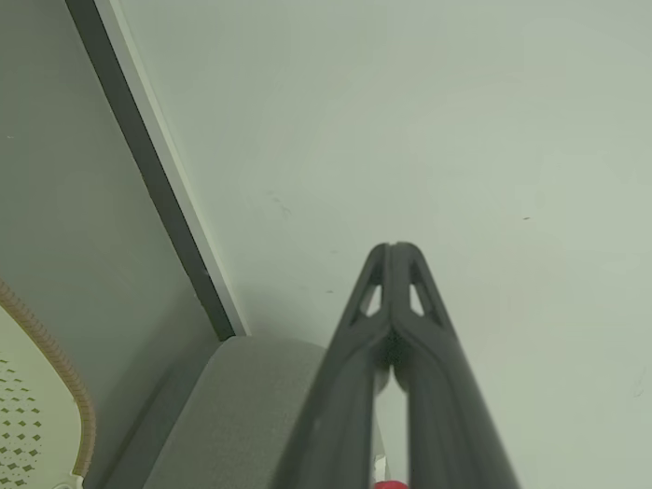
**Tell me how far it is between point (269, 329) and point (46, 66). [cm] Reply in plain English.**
I get 52cm.

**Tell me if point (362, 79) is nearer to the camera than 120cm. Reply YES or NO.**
YES

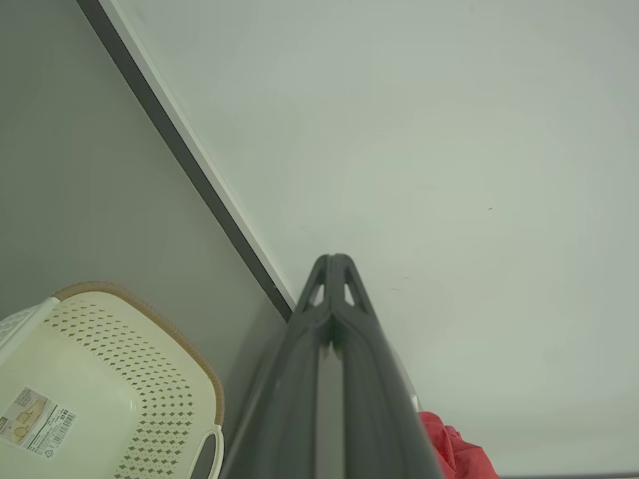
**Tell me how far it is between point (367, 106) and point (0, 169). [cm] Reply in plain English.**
I get 54cm.

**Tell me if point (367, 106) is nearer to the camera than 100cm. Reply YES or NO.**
YES

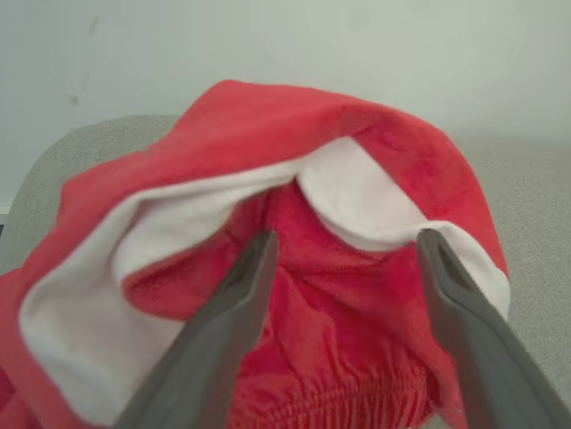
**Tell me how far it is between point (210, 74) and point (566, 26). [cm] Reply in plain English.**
I get 45cm.

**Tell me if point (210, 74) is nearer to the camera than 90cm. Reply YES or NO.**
YES

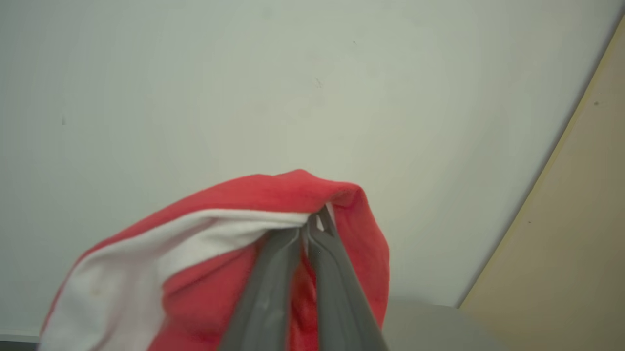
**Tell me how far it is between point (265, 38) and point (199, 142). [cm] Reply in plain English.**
I get 24cm.

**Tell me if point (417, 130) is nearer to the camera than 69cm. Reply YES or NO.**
YES

